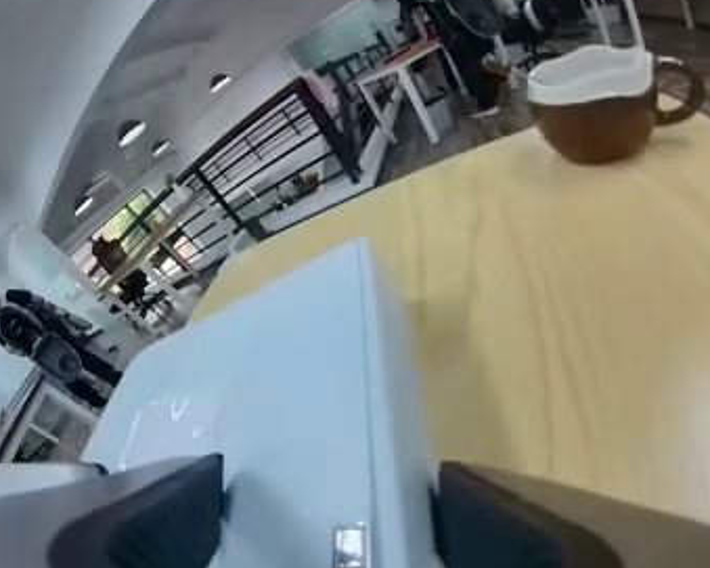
Question: I want the depth gap: how far behind the spot at (438, 315) is the spot at (413, 145) in centimetres? Digits only.
Answer: 260.6

Question: camera to the spot at (593, 336) distance pls
I need it in centimetres. Digits only.
Answer: 13.2

Question: Which is further off, the spot at (587, 202) or the spot at (269, 269)?
Answer: spot at (269, 269)

Question: Let me know the depth of the spot at (459, 191). I need it in centimetres. Digits only.
Answer: 28.2

Question: How far is the spot at (256, 273) from me, looking through this camera in centimetres? Digits only.
Answer: 42.1

